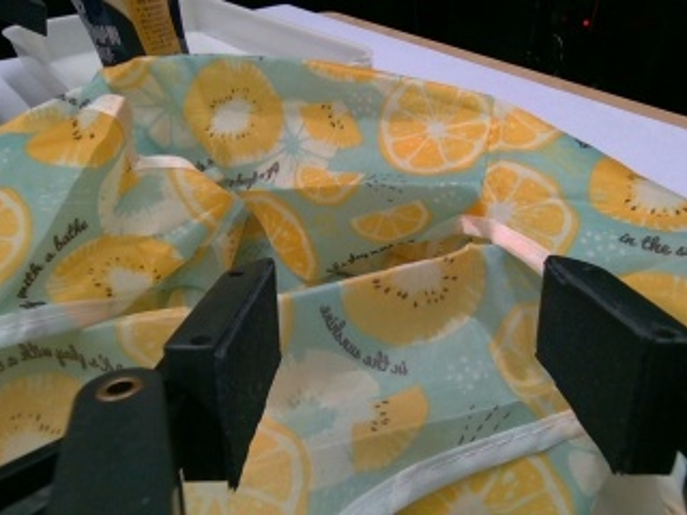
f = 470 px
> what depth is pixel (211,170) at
217mm
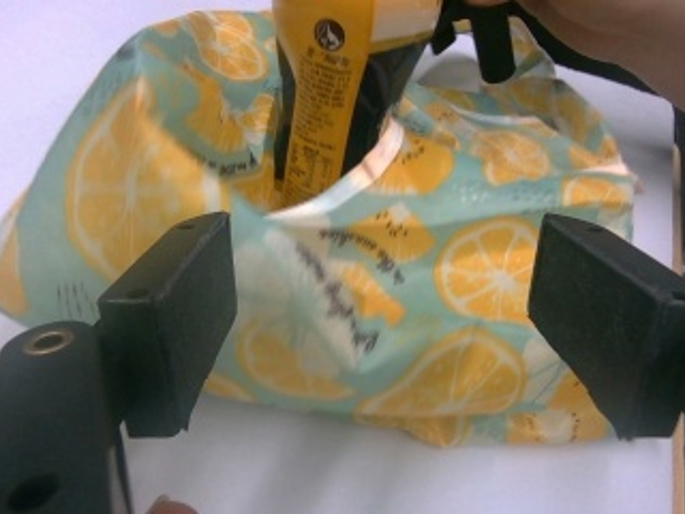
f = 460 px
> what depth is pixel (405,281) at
145mm
